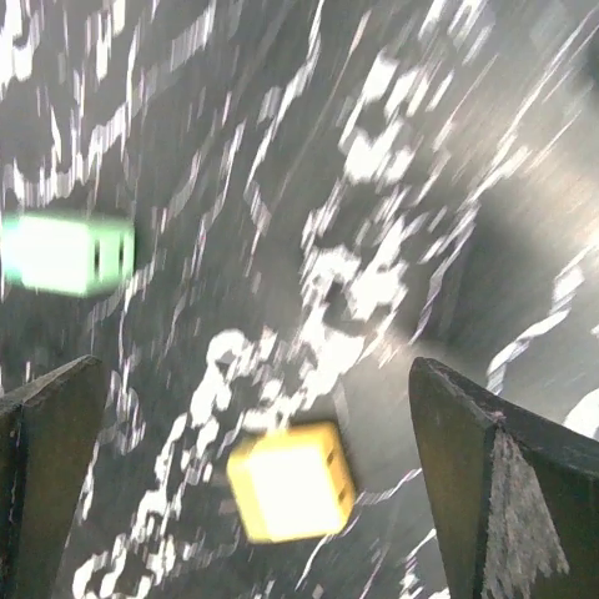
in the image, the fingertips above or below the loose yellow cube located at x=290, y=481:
above
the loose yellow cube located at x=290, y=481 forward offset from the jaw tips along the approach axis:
0.7 cm
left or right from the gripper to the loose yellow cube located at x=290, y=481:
right
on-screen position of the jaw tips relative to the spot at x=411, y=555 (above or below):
above
